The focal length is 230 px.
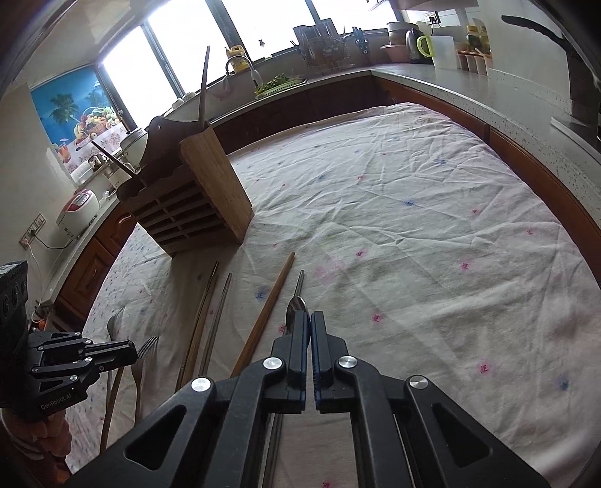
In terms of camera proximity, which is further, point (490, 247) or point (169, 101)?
point (169, 101)

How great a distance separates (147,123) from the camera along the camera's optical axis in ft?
5.39

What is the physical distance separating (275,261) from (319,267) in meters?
0.05

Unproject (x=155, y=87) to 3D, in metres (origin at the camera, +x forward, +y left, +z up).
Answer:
(1.376, 1.409, 1.604)

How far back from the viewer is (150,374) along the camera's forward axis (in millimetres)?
184

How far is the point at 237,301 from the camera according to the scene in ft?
0.69

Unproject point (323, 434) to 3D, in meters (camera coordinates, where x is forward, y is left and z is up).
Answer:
(0.114, -0.012, -0.111)

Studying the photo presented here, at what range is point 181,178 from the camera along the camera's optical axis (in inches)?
8.05

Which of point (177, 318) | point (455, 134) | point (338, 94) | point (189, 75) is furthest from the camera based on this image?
point (189, 75)

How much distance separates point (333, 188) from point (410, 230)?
4.77 inches

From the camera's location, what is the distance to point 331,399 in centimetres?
6.6

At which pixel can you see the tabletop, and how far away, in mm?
(412,225), 199 mm

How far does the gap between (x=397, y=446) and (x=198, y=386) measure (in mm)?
62

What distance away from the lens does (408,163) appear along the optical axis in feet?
0.87

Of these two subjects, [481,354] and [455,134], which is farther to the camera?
[455,134]

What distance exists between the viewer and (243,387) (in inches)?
2.53

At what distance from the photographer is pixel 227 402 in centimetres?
6.2

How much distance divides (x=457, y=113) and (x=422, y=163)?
9.47 inches
